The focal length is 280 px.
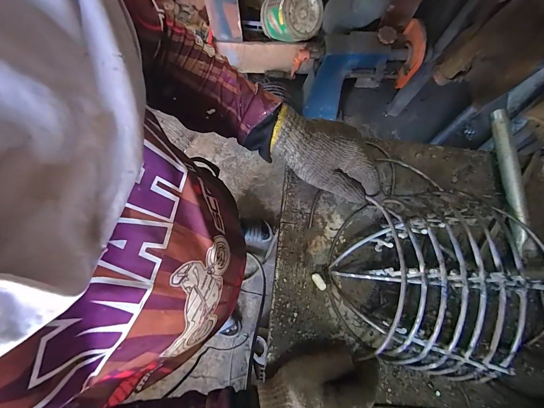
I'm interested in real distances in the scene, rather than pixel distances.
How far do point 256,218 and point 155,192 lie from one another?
3.506ft

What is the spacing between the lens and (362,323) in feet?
1.268

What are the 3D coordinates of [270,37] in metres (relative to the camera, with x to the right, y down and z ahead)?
(-0.008, -0.702, 1.186)

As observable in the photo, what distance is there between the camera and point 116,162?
0.555ft

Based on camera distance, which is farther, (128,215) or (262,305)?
(262,305)

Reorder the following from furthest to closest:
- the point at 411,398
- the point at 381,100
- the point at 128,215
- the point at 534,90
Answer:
the point at 381,100 → the point at 534,90 → the point at 411,398 → the point at 128,215

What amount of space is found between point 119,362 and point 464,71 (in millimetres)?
1133

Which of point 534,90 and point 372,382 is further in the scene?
point 534,90

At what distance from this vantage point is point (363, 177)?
0.349 m

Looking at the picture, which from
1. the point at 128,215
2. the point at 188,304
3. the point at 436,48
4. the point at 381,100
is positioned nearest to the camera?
the point at 128,215

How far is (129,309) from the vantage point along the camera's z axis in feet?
0.746

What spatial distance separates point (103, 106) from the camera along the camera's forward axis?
172 mm

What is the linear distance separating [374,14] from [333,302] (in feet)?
3.157

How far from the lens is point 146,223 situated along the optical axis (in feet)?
0.762

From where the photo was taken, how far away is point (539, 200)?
16.41 inches

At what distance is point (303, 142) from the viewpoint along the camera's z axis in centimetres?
34.5

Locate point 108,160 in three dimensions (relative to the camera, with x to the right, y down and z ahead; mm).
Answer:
(-97, -26, 168)

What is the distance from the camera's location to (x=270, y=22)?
1128 millimetres

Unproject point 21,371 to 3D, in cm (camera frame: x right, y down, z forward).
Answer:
(-13.7, 9.1, 15.4)

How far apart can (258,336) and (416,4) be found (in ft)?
4.418

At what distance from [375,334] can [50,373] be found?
0.358m

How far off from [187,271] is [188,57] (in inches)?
9.04
